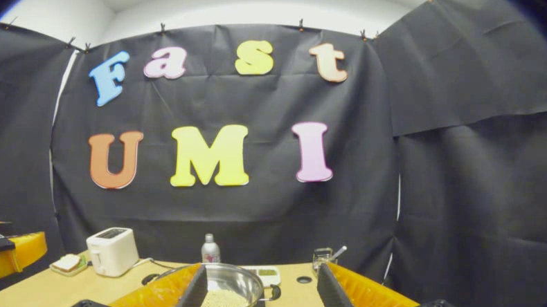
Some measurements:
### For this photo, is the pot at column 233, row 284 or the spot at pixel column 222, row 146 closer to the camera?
the pot at column 233, row 284

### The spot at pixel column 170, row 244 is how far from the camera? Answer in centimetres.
88.5 cm

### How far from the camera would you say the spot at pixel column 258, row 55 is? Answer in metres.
1.144 m

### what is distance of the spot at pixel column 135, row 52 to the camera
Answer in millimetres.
1059 mm

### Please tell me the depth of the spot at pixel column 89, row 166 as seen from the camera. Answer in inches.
34.4 in

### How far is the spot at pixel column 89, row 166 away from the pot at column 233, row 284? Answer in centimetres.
100.7 cm

